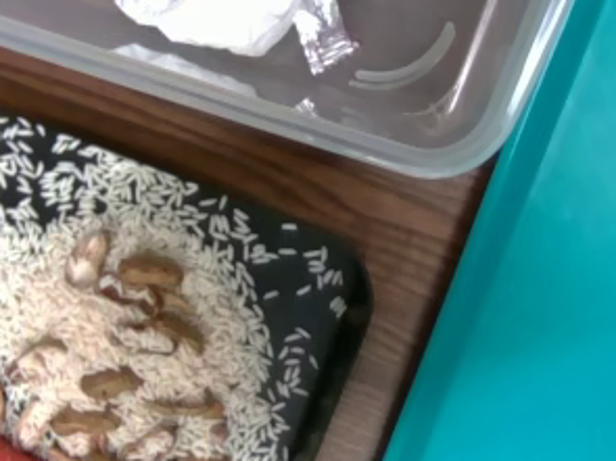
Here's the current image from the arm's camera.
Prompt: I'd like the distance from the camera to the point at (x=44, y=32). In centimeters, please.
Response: Approximately 26.1 centimeters.

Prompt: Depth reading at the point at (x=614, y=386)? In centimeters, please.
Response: Approximately 25.7 centimeters.

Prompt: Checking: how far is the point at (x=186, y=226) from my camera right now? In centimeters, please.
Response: Approximately 27.5 centimeters.

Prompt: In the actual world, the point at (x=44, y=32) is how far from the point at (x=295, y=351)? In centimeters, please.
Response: Approximately 15.2 centimeters.

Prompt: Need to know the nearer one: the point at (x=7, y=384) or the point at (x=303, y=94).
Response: The point at (x=303, y=94).

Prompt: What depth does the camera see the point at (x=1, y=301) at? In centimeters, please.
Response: Approximately 29.2 centimeters.

